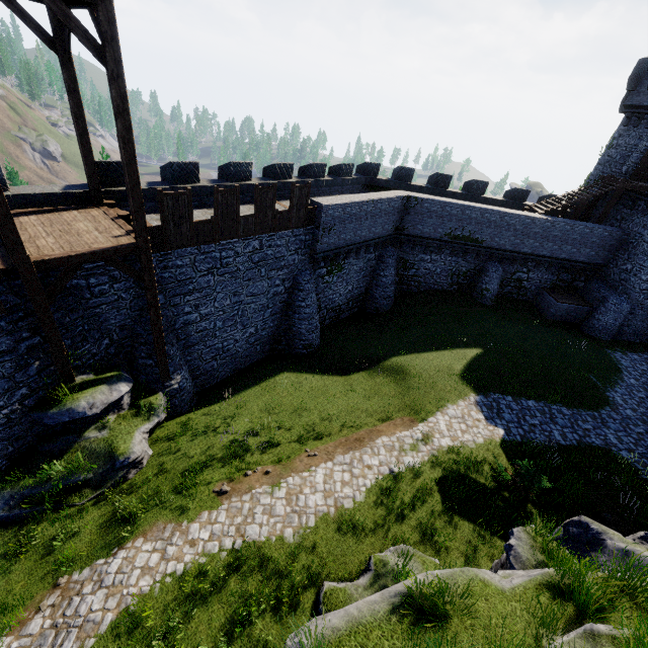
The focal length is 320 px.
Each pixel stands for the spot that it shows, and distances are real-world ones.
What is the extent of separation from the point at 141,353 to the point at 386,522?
1103 centimetres

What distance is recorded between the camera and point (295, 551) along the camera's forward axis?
30.4 feet

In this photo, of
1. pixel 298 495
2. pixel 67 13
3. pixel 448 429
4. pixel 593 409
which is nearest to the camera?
pixel 67 13

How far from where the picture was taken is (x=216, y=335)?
16.1 meters

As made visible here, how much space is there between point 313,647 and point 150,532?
6876mm

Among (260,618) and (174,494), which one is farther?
(174,494)

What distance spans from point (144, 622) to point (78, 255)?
31.3 ft

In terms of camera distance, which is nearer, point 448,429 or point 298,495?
point 298,495

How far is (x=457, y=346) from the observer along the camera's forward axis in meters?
20.3

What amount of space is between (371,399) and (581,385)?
12.3 metres

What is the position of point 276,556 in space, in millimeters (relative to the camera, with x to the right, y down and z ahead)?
(-1351, 6668, 9297)

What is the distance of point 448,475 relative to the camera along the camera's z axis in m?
12.3

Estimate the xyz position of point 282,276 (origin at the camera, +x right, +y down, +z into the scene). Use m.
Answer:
(-2.21, -2.54, 17.48)

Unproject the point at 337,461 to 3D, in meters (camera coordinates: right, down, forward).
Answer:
(0.51, 5.15, 12.17)

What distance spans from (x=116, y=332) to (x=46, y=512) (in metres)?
6.02

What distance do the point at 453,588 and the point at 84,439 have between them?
38.3 feet

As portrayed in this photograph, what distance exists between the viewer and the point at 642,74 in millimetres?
23188

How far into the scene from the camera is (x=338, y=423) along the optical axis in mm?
14828

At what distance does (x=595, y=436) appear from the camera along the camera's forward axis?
49.8 feet

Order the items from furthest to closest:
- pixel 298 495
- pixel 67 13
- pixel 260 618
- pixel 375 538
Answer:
pixel 298 495 > pixel 375 538 > pixel 260 618 > pixel 67 13

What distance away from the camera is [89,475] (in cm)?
1071

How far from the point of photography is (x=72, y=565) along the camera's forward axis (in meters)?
8.98
